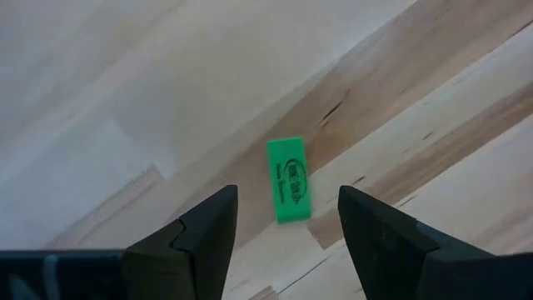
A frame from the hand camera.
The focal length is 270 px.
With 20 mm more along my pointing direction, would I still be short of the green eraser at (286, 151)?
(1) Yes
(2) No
(1) Yes
